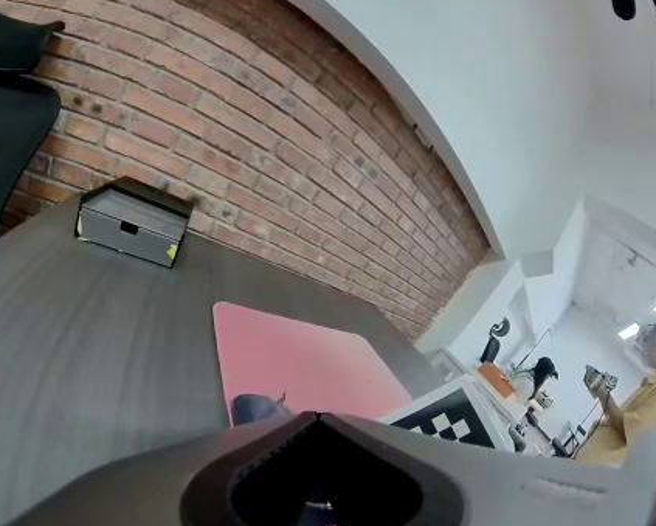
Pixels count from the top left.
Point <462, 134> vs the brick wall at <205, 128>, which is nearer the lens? The brick wall at <205, 128>.
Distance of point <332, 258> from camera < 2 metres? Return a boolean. True
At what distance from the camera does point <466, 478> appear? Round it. About 0.04 metres.
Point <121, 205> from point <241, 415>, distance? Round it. About 0.46 metres.
